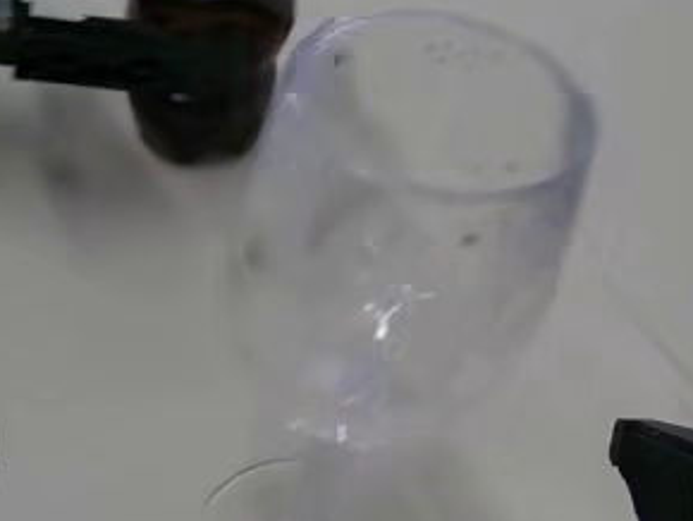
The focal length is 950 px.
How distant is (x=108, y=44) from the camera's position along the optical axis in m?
0.358

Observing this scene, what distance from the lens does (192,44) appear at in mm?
375

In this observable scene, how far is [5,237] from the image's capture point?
375 mm

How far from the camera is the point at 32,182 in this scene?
1.313 ft

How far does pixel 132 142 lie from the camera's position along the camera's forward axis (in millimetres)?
433

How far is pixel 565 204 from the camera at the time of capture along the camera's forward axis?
189 mm

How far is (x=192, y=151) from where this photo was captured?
0.417m
